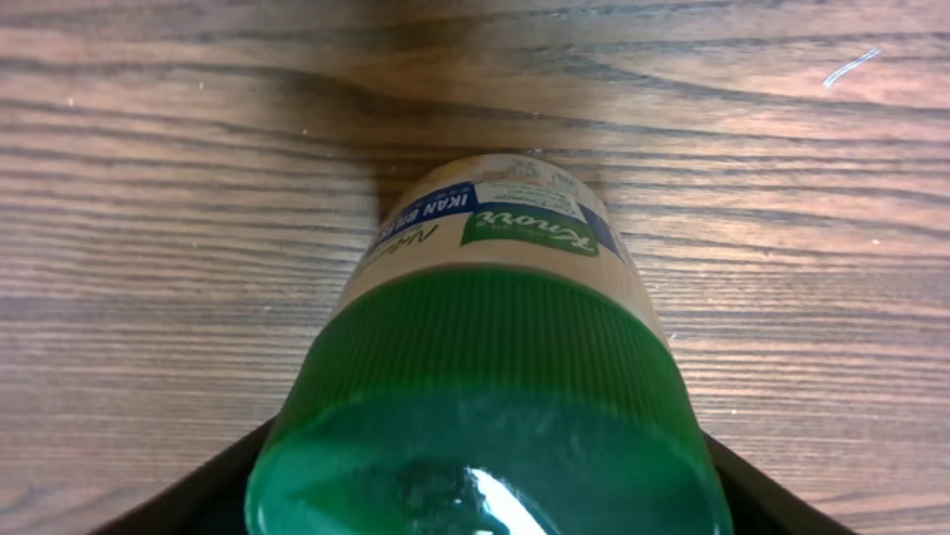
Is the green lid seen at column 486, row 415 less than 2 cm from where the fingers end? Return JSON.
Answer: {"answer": false}
